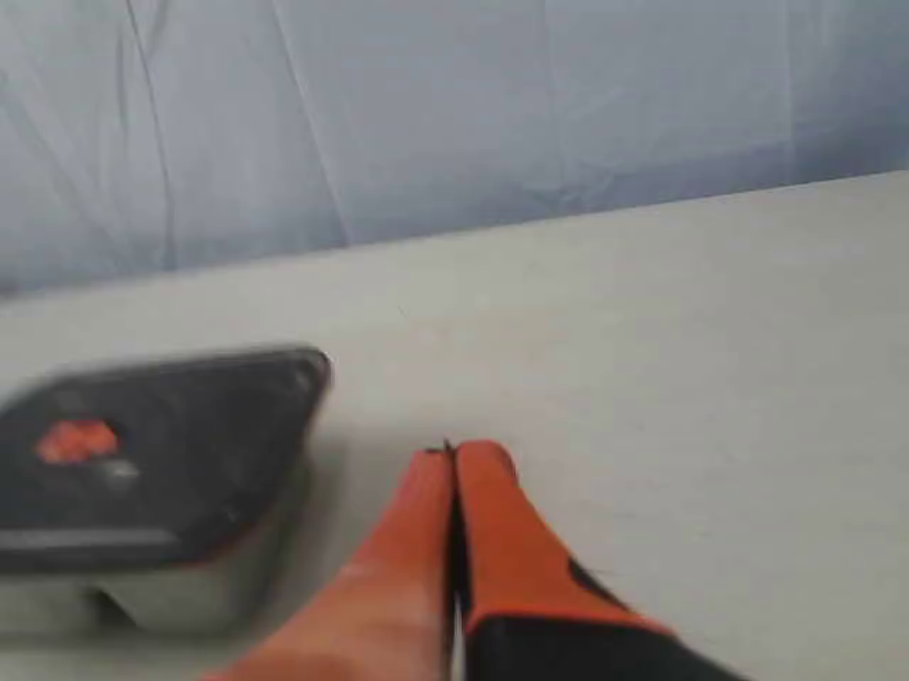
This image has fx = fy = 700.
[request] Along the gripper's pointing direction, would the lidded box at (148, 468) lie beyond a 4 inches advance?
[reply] yes
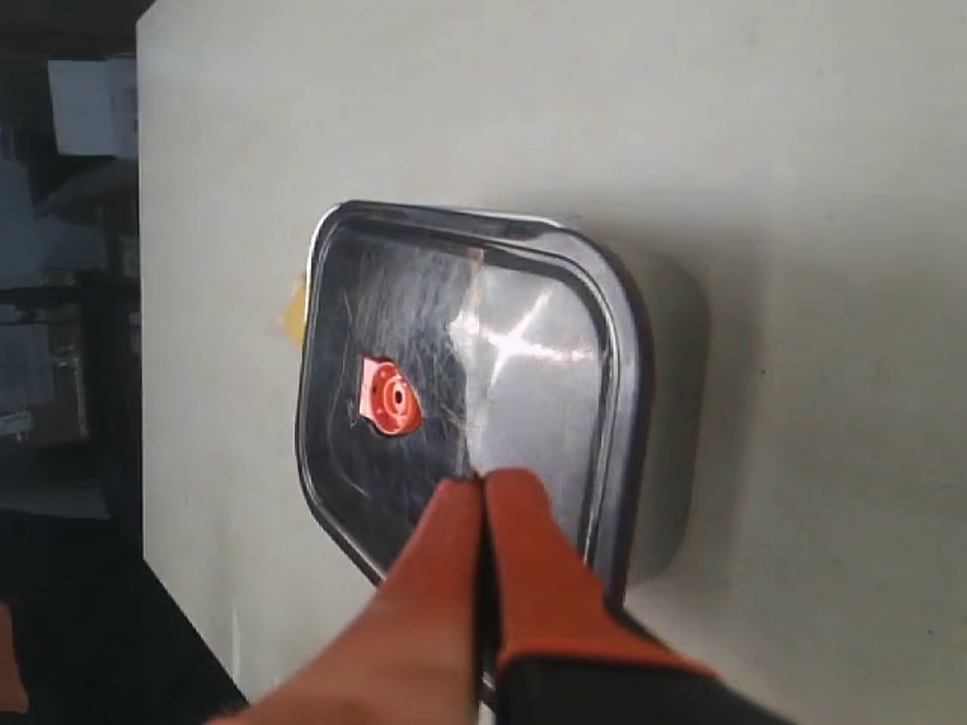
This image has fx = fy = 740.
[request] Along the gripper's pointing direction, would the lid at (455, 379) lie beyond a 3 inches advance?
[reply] yes
